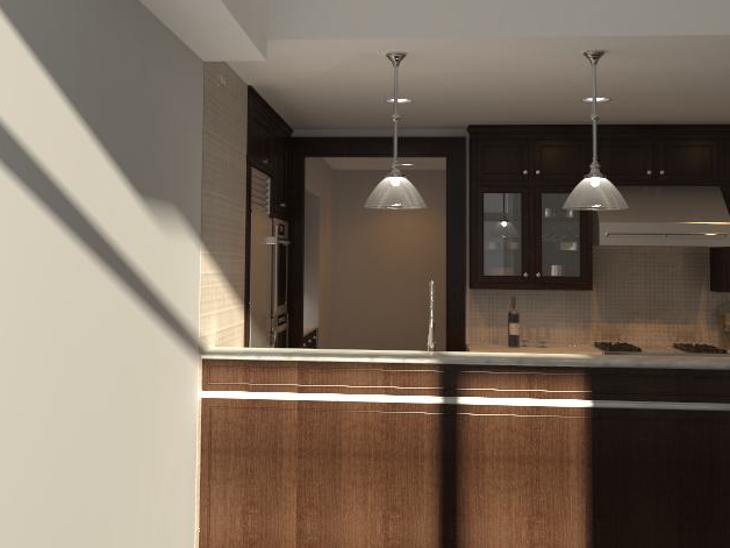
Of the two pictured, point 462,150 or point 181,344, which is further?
point 462,150

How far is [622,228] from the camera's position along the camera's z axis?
296 inches

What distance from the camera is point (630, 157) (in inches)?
308

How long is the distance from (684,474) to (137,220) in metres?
2.76

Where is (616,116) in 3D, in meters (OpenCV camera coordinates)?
(1.80, -1.13, 7.40)

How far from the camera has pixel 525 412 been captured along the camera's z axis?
192 inches

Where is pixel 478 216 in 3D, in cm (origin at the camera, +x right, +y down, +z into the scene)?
(86, -44, 787)

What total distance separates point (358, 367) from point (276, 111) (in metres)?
2.82

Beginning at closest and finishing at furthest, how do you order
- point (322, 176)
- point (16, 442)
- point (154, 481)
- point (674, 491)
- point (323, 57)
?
point (16, 442) → point (154, 481) → point (674, 491) → point (323, 57) → point (322, 176)

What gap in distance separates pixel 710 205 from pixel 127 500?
533cm

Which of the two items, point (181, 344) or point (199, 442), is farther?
point (199, 442)

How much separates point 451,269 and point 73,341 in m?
5.33

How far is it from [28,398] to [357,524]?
8.18 feet

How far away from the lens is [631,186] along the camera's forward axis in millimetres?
7798

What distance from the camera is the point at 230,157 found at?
559cm

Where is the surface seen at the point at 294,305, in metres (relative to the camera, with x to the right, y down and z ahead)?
(-0.56, 0.25, 8.24)

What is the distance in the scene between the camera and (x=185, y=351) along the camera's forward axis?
15.1 feet

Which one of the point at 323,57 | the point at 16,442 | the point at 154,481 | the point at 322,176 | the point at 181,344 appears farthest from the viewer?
the point at 322,176

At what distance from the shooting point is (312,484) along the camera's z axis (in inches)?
194

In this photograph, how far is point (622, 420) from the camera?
4.86 metres

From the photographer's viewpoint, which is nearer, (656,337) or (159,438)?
(159,438)

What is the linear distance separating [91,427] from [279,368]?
1.71m

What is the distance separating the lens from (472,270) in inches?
310
